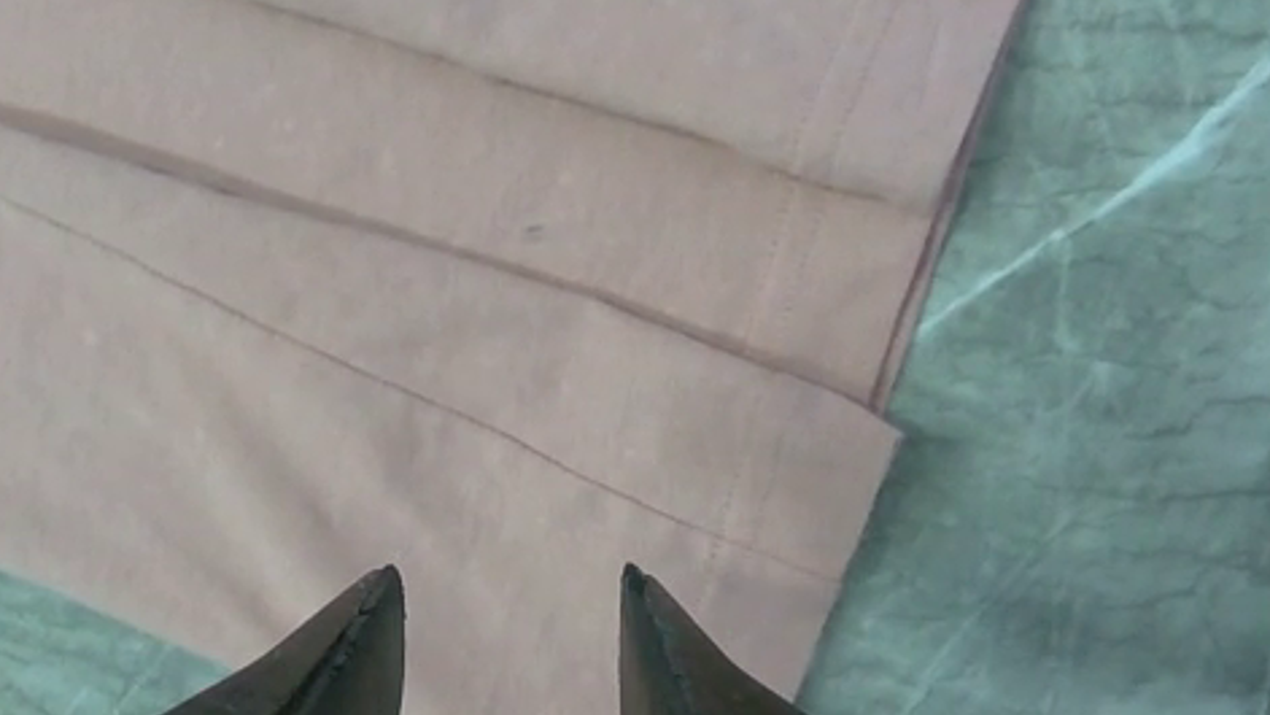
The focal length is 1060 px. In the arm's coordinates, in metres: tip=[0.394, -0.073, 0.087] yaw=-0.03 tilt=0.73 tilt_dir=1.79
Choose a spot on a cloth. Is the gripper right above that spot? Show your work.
Cloth: pixel (208, 222)
Going straight down, the gripper lands at: (601, 495)
Offset right in the picture ≈ -0.086 m
Offset up in the picture ≈ 0.056 m
Picture right, in the arm's axes = (cos(yaw), sin(yaw)) = (cos(-0.03), sin(-0.03)) = (1.000, -0.030)
Picture up, in the arm's axes = (-sin(yaw), cos(yaw)) = (0.030, 1.000)
Move = offset right × picture right + offset up × picture up = -0.086 × (1.000, -0.030) + 0.056 × (0.030, 1.000) = (-0.084, 0.059) m
New position = tip + move = (0.394, -0.073) + (-0.084, 0.059) = (0.310, -0.014) m
Length of the move = √((-0.084)² + 0.059²) = 0.103 m
Lined up (within 0.02 m)? 0.103 ≥ 0.02, so no
